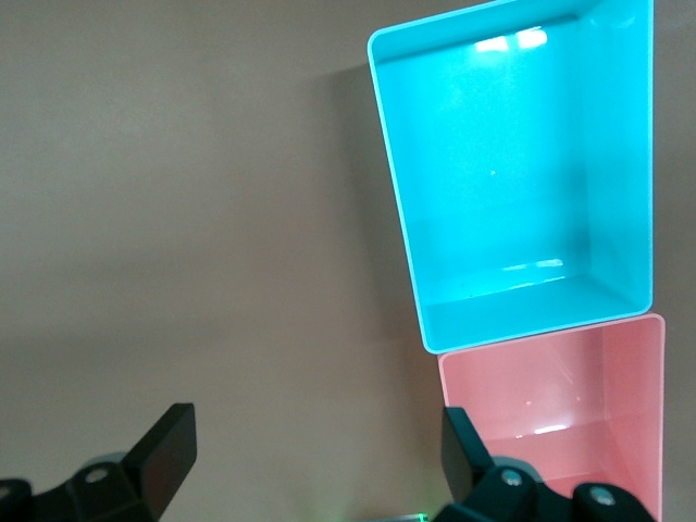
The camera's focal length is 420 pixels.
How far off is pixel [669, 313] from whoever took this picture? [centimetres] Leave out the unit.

54.8

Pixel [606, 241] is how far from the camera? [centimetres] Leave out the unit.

48.8

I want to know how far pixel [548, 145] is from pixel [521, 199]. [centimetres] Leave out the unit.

6.8

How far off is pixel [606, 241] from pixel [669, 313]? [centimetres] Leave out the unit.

16.3

